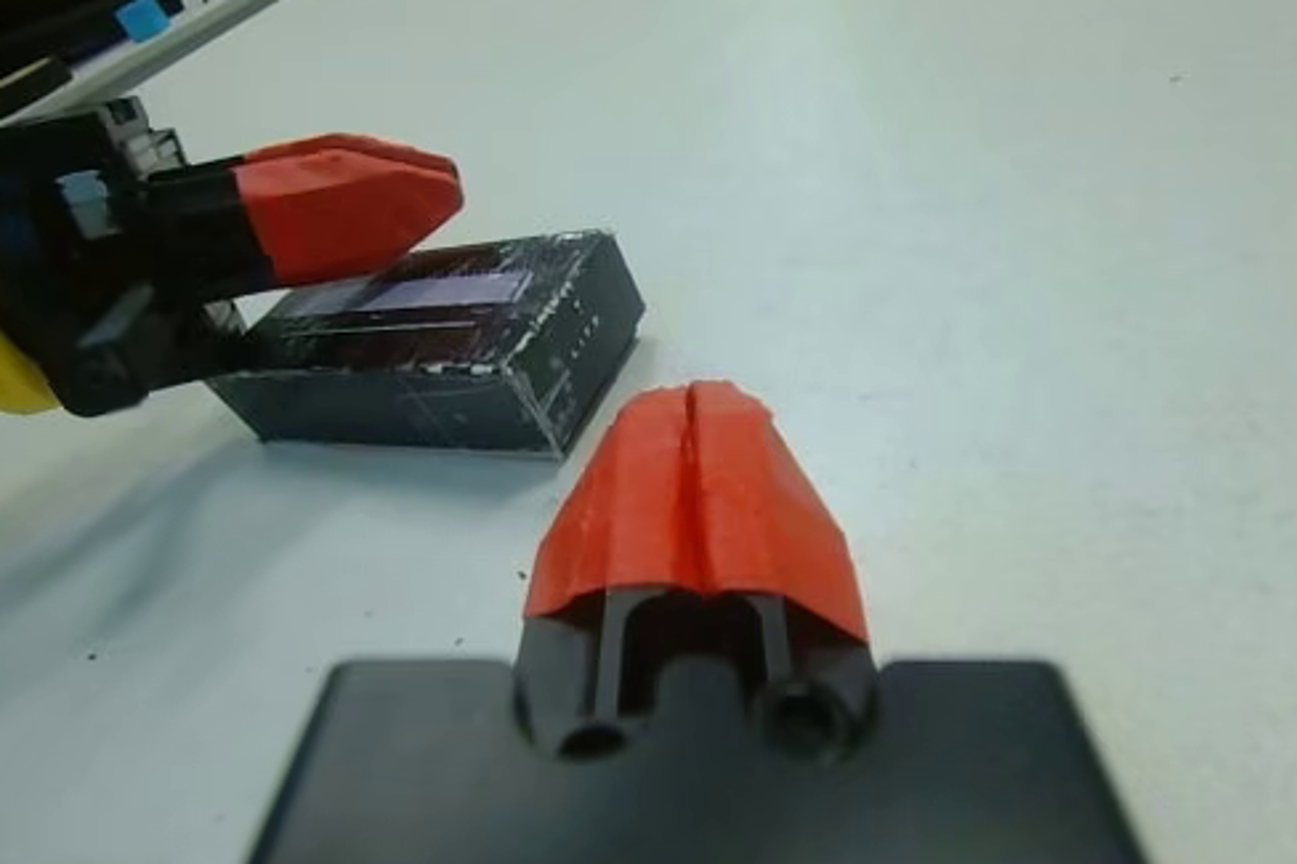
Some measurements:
I want to know how far the lid is from the camera.
a: 18.9 cm
b: 3.9 cm
c: 11.1 cm
d: 6.6 cm
Answer:
a
Please, the length of the lid?
a: 11.8 cm
b: 6.6 cm
Answer:
a
